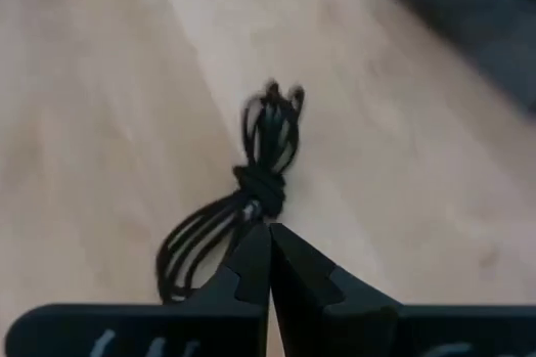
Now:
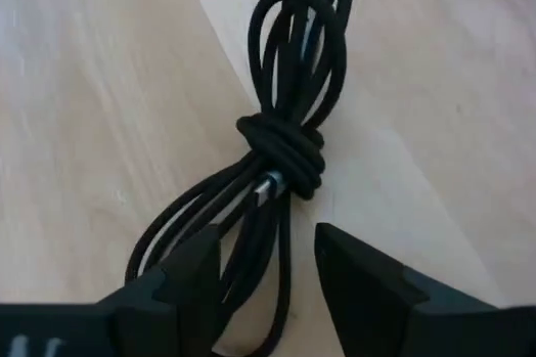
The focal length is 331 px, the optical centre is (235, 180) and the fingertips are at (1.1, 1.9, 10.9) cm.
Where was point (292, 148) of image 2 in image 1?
[266, 187]
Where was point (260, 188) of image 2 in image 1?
[247, 209]
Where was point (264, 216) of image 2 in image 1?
[246, 227]
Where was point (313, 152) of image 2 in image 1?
[279, 190]
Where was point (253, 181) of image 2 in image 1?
[240, 207]
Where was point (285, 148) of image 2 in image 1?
[263, 187]
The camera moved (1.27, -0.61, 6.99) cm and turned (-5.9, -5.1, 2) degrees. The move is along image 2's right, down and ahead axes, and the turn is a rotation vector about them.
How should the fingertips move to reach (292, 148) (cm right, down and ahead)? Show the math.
In image 1: (266, 187)
Lens distortion: small
With the camera's turn undone = (266, 187) rotated by (5.9, 5.1, -2) degrees = (296, 151)
Parallax in x = 296 - 292 = 4 px, too small to triangulate
Depth by eye ≈ 11.2 cm
Right of the camera = (x - centre x) * depth / focal length = (292 - 235) * 11.2 / 331 = 1.9 cm
Down from the camera = (y - centre y) * depth / focal length = (148 - 180) * 11.2 / 331 = -1.1 cm
From the fingertips = (right, down, depth) - fingertips = (1.9, -1.1, 11.2) - (1.1, 1.9, 10.9) = (0.8, -3.0, 0.3) cm
Between the fingers? no
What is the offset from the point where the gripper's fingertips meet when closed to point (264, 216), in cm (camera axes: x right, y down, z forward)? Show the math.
In image 1: (246, 227)
Lens distortion: small
With the camera's turn undone = (246, 227) rotated by (5.9, 5.1, -2) degrees = (276, 192)
Parallax in y = 192 - 216 = -24 px
Pixels from centre = 192 - 180 = 12 px
Depth = (focal length * move down - pixels from centre * move ahead) / parallax = (331 * (-0.61) - 12 * 6.99) / (-24) = (-201.91 - 83.88) / (-24) = -285.79 / (-24) = 11.9 cm
Right of the camera = (x - centre x) * depth / focal length = (264 - 235) * 11.9 / 331 = 1.0 cm
Down from the camera = (y - centre y) * depth / focal length = (216 - 180) * 11.9 / 331 = 1.3 cm
From the fingertips = (right, down, depth) - fingertips = (1.0, 1.3, 11.9) - (1.1, 1.9, 10.9) = (-0.1, -0.6, 1.0) cm
Between the fingers? maybe
